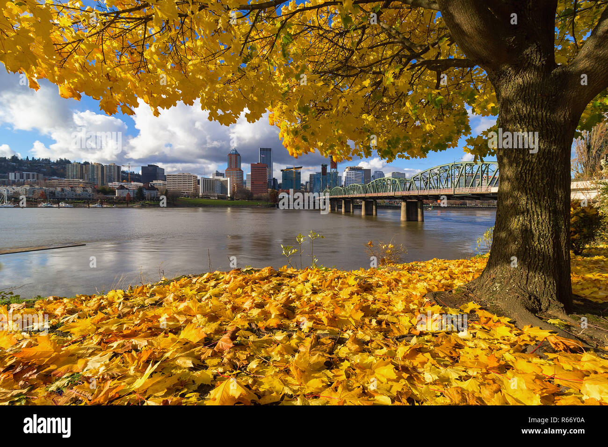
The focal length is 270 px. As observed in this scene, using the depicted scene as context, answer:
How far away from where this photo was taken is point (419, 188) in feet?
224

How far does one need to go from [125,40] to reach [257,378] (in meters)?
3.95

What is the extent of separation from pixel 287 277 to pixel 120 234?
31281mm

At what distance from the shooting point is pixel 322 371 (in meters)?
1.68

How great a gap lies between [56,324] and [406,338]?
321 cm

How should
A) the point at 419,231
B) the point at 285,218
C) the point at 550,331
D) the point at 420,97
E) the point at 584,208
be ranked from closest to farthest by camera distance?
1. the point at 550,331
2. the point at 420,97
3. the point at 584,208
4. the point at 419,231
5. the point at 285,218

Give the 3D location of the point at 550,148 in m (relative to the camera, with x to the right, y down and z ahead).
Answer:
(2.51, -0.76, 2.79)

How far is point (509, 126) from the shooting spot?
116 inches

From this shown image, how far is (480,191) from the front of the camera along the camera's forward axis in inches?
1641

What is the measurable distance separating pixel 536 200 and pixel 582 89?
3.79 ft

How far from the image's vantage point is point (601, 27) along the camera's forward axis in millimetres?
2682

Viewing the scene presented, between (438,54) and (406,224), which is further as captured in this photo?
(406,224)

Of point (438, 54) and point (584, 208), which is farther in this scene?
point (584, 208)

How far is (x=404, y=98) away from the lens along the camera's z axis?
473 cm

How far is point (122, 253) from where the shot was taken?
57.2 ft

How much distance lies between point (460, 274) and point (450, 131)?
8.75 ft

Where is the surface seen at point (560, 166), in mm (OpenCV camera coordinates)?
(2636, -588, 2811)

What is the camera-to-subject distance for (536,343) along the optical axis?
6.82 ft

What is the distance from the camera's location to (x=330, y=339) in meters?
2.11

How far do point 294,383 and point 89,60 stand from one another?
3.85 m

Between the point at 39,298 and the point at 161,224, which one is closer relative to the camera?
the point at 39,298

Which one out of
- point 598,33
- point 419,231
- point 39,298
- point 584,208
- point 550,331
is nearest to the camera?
point 550,331

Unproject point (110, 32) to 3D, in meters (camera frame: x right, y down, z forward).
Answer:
(-2.24, -2.20, 3.17)
